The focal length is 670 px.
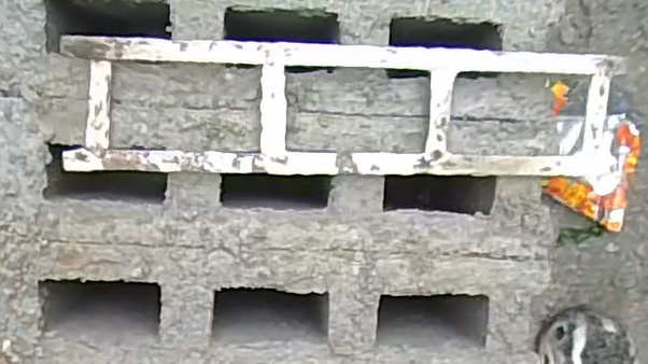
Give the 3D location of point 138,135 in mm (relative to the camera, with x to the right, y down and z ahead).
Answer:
(-126, -32, 451)

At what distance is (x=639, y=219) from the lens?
746mm

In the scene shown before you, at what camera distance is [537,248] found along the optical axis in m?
0.487

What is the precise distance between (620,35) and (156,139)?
0.537 m

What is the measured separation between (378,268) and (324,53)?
15.5 centimetres

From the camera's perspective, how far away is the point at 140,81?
1.479ft

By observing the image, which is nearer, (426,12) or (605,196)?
(426,12)

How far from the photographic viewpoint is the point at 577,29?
0.723 metres

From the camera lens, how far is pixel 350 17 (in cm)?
46.0

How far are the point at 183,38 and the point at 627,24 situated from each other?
51.7 cm

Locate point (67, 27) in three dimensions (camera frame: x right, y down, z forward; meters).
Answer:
(-0.178, -0.107, 0.460)

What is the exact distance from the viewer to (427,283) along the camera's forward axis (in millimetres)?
477

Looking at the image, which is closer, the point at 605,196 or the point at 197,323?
the point at 197,323

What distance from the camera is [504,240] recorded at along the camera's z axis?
0.486m

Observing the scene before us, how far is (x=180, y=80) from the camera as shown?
454 mm

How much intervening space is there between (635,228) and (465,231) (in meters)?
0.362

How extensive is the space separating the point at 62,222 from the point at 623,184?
584 millimetres

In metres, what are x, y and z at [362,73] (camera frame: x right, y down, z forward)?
(0.027, -0.076, 0.466)

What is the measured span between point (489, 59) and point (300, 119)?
0.135m

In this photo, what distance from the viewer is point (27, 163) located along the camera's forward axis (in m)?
0.446
